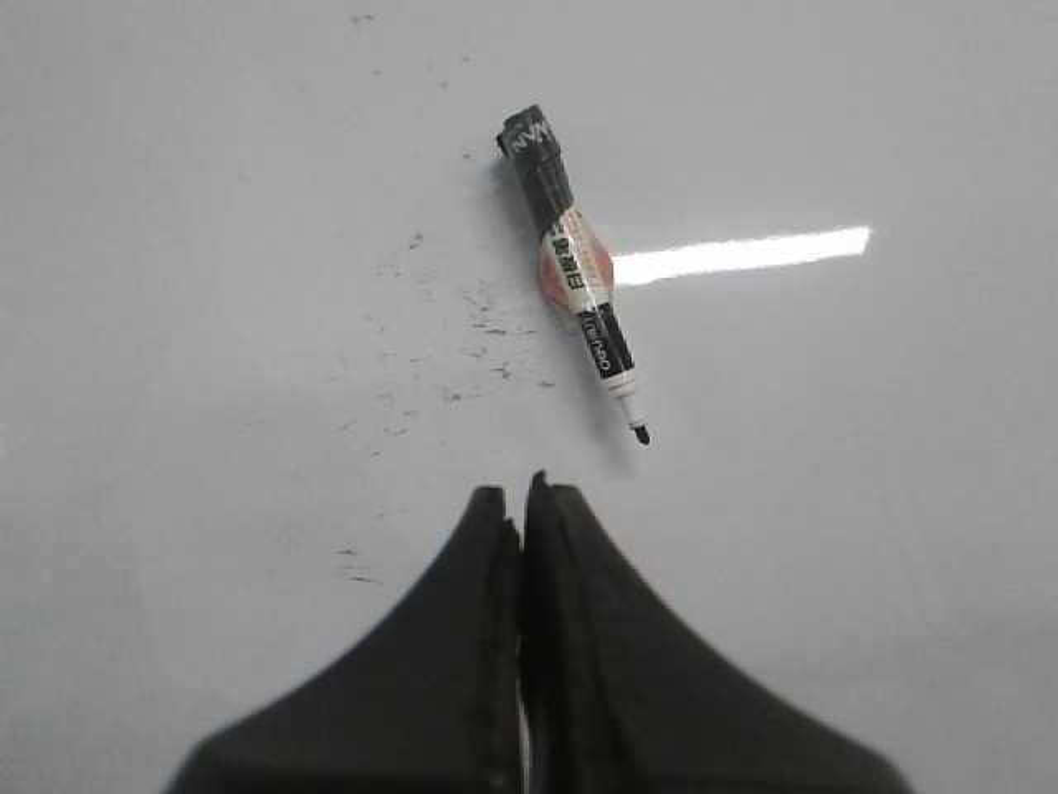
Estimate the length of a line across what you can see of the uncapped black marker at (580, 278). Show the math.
Real size ~ 2.8 cm
Opposite edges: (547, 294), (612, 265)
Size in the image = sqrt((612 - 547)**2 + (294 - 265)**2) = 71 px
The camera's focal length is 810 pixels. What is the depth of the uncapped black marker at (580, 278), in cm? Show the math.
Depth = focal length * real size / size in the image = 810 * 2.8 / 71 = 31.9 cm
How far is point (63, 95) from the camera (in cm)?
33.9
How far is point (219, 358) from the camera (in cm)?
34.4
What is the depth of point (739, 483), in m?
0.34
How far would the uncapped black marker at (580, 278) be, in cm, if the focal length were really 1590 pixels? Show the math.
Depth = focal length * real size / size in the image = 1590 * 2.8 / 71 = 62.7 cm
